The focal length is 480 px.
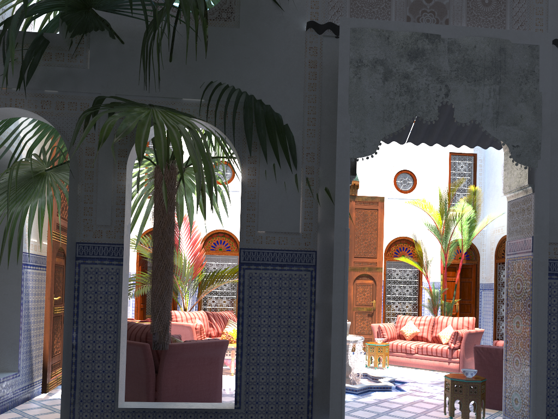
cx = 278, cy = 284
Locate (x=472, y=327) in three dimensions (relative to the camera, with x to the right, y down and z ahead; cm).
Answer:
(253, 56, 625)

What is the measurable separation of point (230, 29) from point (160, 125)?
0.91m

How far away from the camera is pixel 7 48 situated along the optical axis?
2398mm

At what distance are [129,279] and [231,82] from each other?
14.9ft

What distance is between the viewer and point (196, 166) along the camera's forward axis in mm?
2424

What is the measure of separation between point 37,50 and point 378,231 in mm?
5733

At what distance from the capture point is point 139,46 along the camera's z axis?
9.37 feet

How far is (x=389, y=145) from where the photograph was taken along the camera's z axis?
772 centimetres

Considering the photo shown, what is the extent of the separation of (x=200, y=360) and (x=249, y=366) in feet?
2.93

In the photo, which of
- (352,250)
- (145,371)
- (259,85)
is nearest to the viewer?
(259,85)

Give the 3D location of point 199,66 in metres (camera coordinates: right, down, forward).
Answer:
(-0.48, -1.32, 2.88)

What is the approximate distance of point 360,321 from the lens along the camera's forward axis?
758 centimetres

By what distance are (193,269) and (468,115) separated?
450 cm

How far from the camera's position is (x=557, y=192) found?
305 cm

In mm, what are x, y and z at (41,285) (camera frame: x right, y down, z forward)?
(-2026, 1, 4075)

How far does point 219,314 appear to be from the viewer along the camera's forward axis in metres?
6.55

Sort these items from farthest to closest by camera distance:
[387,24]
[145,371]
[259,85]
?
[145,371] > [259,85] > [387,24]

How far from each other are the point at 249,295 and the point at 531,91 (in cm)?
202

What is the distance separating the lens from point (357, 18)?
268 cm

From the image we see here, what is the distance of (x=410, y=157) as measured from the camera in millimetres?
7748

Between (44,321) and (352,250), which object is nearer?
(44,321)

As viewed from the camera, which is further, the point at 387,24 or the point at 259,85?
the point at 259,85
